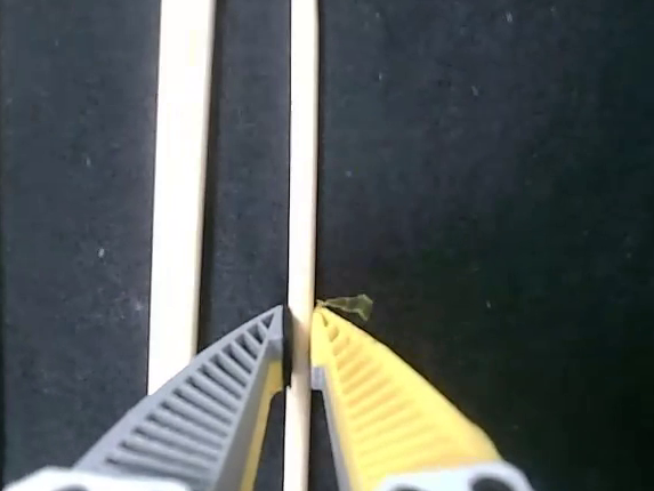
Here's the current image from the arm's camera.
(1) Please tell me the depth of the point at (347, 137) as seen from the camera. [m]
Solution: 0.149 m
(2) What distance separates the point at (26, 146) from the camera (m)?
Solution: 0.152 m
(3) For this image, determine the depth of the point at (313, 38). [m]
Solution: 0.143 m
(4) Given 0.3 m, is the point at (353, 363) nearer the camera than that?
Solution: yes
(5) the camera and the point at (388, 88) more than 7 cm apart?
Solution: yes
